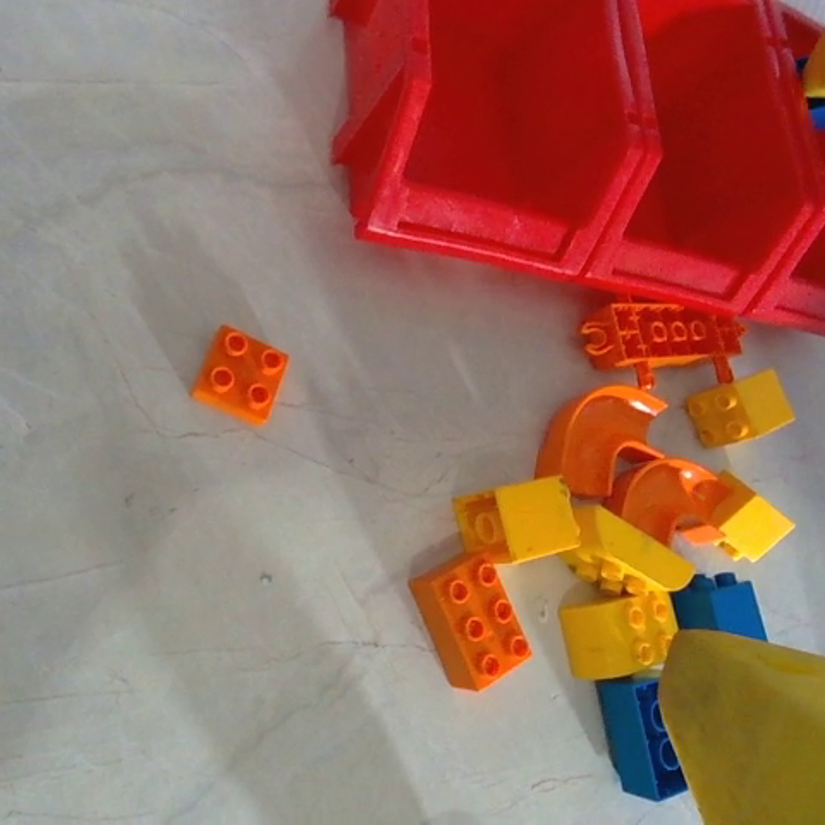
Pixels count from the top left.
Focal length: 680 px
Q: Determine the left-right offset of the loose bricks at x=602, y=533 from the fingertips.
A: Right: 12.6 cm.
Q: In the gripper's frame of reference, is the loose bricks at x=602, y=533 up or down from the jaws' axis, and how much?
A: Down: 10.4 cm.
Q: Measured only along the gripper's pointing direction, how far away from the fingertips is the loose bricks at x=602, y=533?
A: About 17.5 cm.
